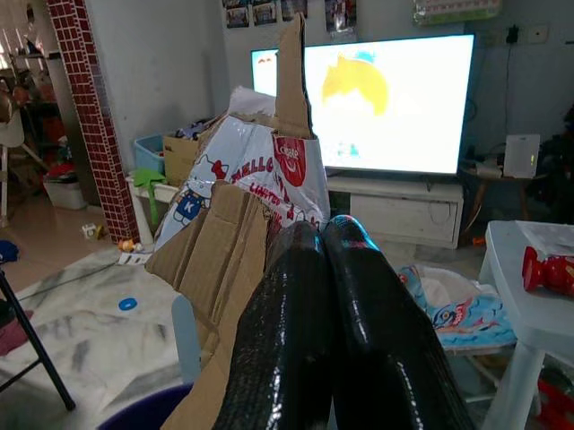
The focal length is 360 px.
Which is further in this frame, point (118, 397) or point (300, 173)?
point (118, 397)

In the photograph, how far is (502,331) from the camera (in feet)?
2.433

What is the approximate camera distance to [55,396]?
1.098 metres

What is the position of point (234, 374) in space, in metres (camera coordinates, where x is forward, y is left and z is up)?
(0.060, 0.008, -0.028)

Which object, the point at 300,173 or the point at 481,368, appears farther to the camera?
the point at 481,368

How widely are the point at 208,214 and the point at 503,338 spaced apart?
76.7 cm

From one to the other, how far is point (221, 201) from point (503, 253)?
3.028 ft

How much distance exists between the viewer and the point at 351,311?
63mm

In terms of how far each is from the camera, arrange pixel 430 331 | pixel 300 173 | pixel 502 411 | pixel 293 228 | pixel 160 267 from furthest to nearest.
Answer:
pixel 502 411
pixel 160 267
pixel 300 173
pixel 293 228
pixel 430 331

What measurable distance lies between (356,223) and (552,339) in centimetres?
73.5

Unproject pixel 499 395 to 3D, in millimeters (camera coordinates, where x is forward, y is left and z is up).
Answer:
(744, -440, -386)

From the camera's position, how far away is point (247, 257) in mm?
150

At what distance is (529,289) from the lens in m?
0.743

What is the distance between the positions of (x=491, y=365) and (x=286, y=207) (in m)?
1.219

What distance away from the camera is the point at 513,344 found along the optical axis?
0.705 meters

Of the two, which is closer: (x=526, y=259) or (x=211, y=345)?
(x=211, y=345)

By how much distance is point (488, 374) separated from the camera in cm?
104.5

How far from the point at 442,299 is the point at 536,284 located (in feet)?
1.305

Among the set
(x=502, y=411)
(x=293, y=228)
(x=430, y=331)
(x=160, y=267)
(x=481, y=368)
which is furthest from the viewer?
(x=481, y=368)

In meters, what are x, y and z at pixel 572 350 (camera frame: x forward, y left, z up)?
(0.629, -0.498, -0.248)

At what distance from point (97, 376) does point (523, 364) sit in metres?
1.177

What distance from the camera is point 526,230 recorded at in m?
0.978

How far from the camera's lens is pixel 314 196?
0.449ft
